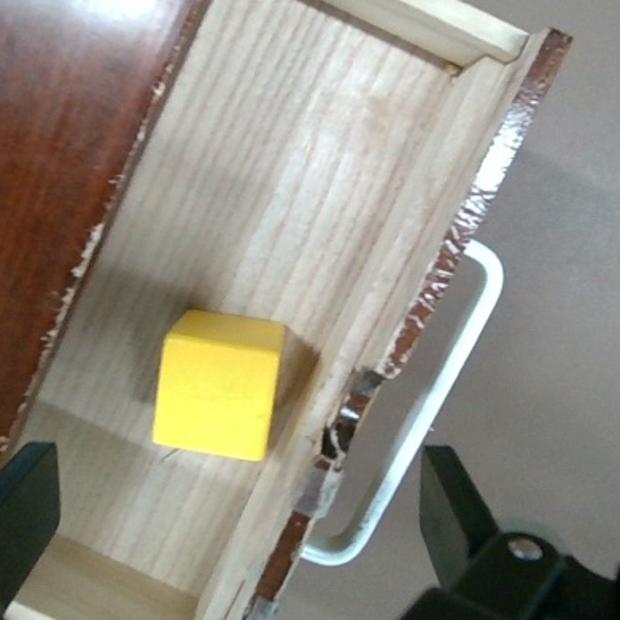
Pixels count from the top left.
Is the pointing axis of your fingers within 3 cm of the block at pixel 221,383?
=> Yes.
how much further does the gripper need to advance to be level with the block at pixel 221,383
(in cm) No need to be exact.
=> 9 cm.
